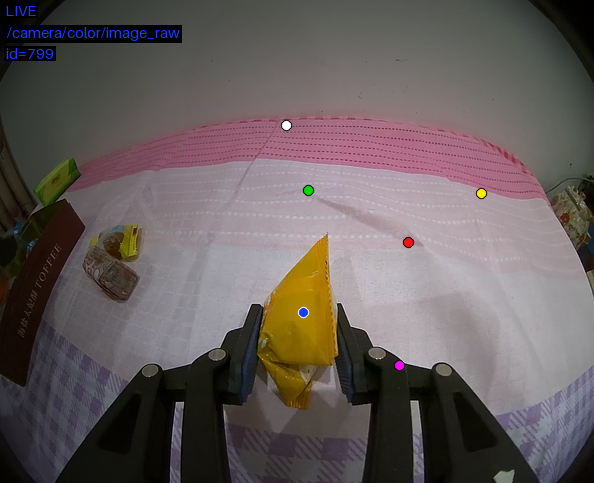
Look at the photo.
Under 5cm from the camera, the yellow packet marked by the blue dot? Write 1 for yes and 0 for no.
0
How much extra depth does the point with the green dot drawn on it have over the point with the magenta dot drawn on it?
13.4cm
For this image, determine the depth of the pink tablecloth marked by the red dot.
15.7cm
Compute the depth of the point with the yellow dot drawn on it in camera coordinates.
20.0cm
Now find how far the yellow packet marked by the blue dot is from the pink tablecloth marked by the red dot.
10.9cm
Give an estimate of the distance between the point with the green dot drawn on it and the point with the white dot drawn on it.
17.7cm
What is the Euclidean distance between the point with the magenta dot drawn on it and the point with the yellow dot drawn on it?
25.2cm
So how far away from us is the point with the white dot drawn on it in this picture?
31.1cm
